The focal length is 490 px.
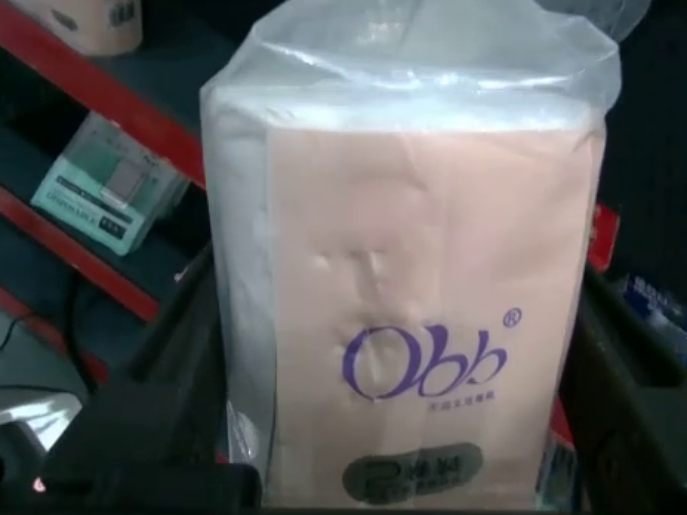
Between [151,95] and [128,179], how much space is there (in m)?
0.369

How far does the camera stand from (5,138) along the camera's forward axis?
2.784 ft

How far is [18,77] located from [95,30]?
0.522 m

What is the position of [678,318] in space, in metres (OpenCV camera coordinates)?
(0.349, 0.064, 0.493)

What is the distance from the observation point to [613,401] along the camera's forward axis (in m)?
0.081

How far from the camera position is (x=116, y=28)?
451 mm

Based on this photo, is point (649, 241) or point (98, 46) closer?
point (98, 46)

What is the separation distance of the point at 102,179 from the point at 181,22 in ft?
1.226

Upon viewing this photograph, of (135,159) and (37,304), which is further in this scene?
(37,304)

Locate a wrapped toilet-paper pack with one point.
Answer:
(437,376)

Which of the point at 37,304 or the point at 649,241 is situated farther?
the point at 37,304

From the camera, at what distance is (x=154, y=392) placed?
0.076 metres

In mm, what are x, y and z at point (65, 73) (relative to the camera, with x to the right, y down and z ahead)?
(-284, -189, 489)

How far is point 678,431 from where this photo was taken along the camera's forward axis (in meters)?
0.071

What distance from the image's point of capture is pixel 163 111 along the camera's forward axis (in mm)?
464

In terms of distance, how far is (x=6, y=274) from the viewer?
1112 mm

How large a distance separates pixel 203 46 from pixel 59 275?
2.750 feet

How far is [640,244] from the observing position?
1.963 ft
